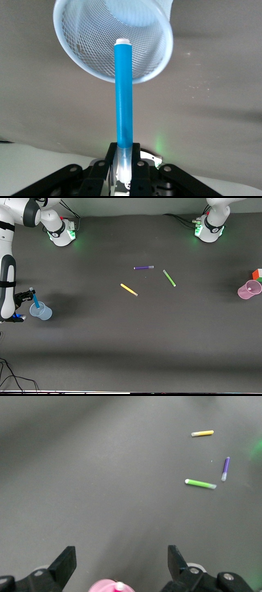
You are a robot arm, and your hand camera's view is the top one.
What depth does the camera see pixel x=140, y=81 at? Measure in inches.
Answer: 6 in
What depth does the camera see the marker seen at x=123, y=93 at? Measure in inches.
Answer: 5 in
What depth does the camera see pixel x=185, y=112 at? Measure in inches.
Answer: 14 in
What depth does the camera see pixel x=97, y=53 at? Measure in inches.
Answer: 6 in
